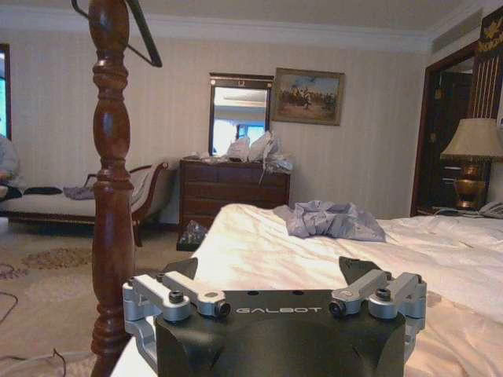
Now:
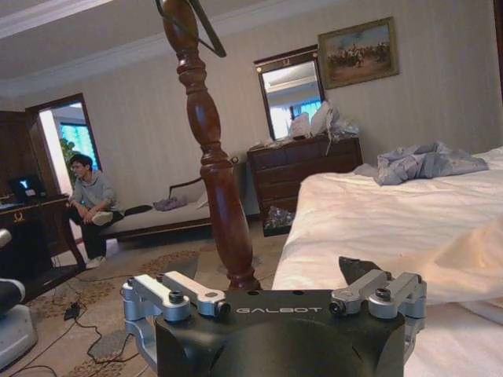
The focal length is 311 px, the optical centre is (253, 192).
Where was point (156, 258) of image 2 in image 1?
[48, 250]
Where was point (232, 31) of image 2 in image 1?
[195, 36]
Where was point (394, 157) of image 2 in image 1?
[309, 208]
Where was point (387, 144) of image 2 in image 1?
[314, 188]
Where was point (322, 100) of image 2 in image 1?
[266, 130]
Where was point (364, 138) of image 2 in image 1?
[295, 176]
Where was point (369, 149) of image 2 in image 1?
[298, 188]
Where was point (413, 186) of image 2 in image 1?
[316, 244]
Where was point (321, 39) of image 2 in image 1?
[278, 73]
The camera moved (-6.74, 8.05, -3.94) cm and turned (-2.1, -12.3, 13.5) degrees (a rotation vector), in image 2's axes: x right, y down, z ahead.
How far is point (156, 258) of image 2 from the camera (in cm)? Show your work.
Same point in image 1: (48, 250)
Lens distortion: small
Without the rotation = (48, 250) rotated by (2.1, 12.3, -13.5) degrees = (149, 267)
Disparity in y = 267 - 258 = 9 px, too small to triangulate
Depth by eye ≈ 300.2 cm
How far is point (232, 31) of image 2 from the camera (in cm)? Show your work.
Same point in image 1: (195, 36)
Lens distortion: small
Without the rotation = (195, 36) rotated by (2.1, 12.3, -13.5) degrees = (226, 36)
Disparity in x = 226 - 232 = -6 px, too small to triangulate
Depth by eye ≈ 349.9 cm
